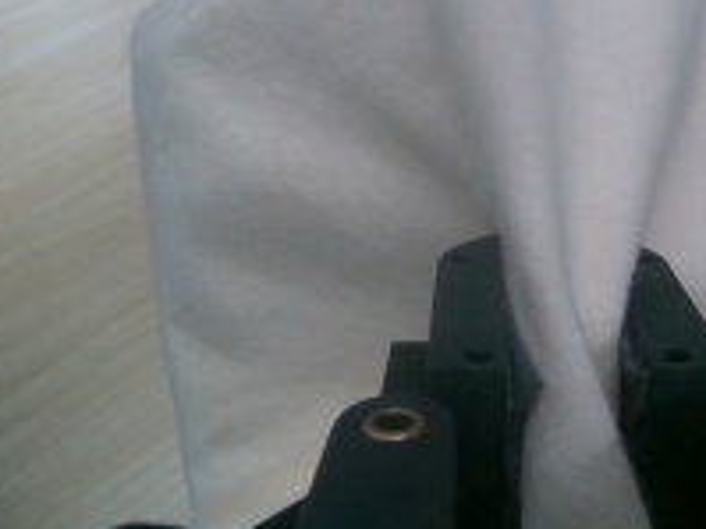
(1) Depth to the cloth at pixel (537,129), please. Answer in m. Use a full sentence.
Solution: The z-distance from the camera to the cloth at pixel (537,129) is 0.092 meters.
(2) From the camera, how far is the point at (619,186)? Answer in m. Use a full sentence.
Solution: The point at (619,186) is at a depth of 0.090 meters.
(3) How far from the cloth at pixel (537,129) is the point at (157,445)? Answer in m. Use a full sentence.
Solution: The 3D distance between the point at (157,445) and the cloth at pixel (537,129) comes to 0.239 meters.
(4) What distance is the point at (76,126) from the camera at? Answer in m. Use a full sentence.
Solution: In this image, the depth of the point at (76,126) is roughly 0.372 meters.
